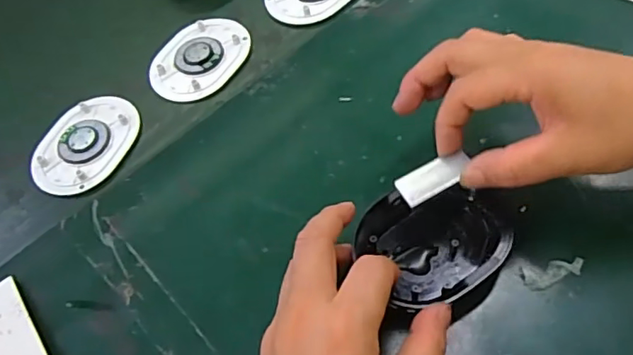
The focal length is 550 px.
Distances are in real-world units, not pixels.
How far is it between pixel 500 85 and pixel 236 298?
0.625 feet

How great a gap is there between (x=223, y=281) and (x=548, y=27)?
12.23 inches

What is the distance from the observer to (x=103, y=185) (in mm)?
393

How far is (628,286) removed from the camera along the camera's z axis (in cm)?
30.3

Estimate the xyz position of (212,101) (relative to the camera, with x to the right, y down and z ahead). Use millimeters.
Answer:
(-79, -58, 421)

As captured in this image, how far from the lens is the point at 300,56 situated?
428mm

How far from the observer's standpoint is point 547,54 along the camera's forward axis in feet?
0.91

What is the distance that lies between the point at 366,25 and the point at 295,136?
11.5cm

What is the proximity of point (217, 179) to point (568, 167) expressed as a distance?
0.22 metres

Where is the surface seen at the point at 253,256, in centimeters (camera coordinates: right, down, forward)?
(-3.9, 4.9, 34.3)

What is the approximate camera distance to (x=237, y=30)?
45.7 centimetres

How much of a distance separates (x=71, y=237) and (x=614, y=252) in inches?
13.19

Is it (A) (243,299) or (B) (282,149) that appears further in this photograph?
(B) (282,149)

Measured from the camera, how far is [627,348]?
28.6 centimetres

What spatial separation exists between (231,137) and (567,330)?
0.25 m

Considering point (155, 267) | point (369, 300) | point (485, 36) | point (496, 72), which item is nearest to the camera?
point (369, 300)

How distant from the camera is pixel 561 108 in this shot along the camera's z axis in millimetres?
268

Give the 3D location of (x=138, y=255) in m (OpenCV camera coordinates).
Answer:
(-0.115, 0.050, 0.356)

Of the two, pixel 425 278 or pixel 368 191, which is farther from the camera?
pixel 368 191

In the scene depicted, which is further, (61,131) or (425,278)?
(61,131)

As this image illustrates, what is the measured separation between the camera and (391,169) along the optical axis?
1.195 feet

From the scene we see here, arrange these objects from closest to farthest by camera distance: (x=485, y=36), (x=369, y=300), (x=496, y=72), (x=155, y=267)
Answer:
(x=369, y=300), (x=496, y=72), (x=485, y=36), (x=155, y=267)

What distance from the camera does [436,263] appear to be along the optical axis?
12.80 inches
